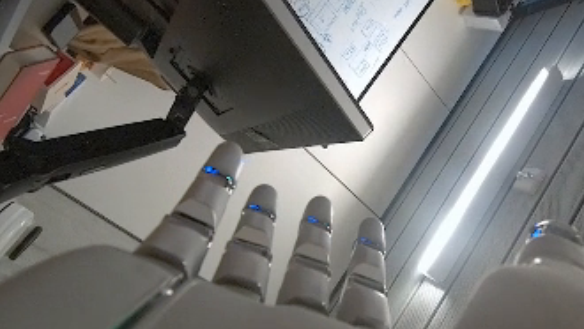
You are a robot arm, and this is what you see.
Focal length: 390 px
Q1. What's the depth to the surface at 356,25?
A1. About 2.1 m.

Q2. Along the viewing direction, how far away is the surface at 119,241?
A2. About 1.9 m.

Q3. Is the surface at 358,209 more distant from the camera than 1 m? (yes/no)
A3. Yes.

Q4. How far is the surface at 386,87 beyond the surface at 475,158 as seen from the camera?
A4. About 0.4 m.

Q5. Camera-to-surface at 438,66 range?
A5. About 2.5 m.

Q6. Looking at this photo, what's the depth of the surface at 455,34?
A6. About 2.6 m.

